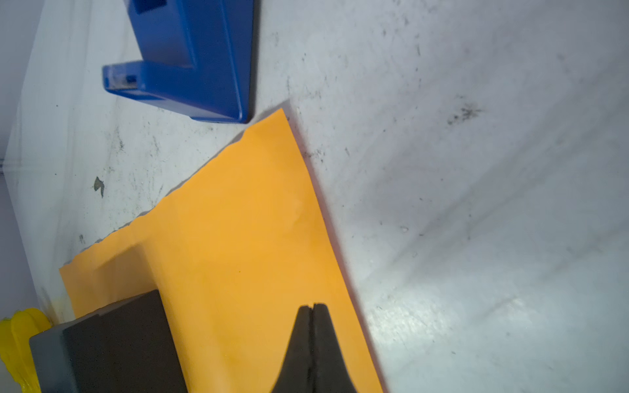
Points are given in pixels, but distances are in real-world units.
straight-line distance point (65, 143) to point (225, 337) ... 15 inches.
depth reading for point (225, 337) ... 8 inches.
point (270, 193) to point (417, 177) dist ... 4 inches.
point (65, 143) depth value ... 13 inches.
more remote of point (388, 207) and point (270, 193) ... Point (270, 193).
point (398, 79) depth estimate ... 4 inches.
